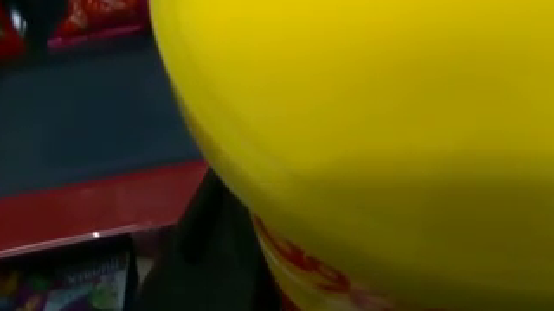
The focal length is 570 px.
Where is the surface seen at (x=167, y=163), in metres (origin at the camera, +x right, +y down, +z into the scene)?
(-0.069, 0.005, 0.390)

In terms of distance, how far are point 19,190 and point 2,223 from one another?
2.4cm

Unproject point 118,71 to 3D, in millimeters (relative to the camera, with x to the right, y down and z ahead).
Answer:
(-125, -68, 481)

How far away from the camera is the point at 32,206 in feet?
1.30

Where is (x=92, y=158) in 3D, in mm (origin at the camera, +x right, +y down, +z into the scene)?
(-121, 1, 407)

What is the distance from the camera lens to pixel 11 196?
397 mm

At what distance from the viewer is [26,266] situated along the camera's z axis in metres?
0.88

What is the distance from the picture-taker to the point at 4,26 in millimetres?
530

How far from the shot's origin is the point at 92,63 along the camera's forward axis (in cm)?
49.8

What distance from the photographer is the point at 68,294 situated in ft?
2.72

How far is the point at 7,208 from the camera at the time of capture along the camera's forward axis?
0.40 metres

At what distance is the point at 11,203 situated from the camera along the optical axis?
39.6 centimetres

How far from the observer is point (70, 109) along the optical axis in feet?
1.48

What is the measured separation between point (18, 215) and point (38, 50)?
186 mm
